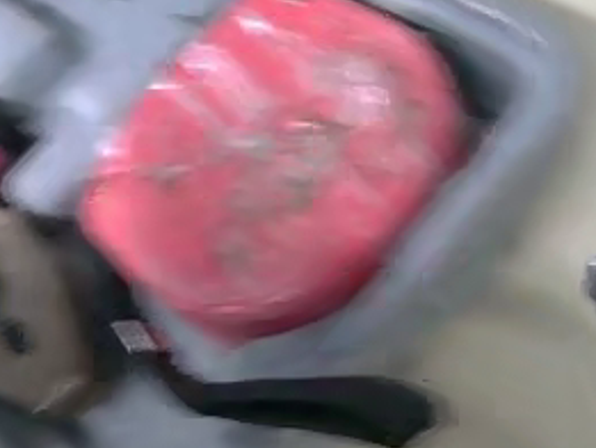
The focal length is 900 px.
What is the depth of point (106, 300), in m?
0.14
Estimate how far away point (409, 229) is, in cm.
12.0
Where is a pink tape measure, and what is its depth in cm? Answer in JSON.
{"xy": [275, 181], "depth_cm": 13.2}
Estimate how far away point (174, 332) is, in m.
0.14
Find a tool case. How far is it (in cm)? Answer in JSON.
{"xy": [514, 110], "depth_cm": 11.9}
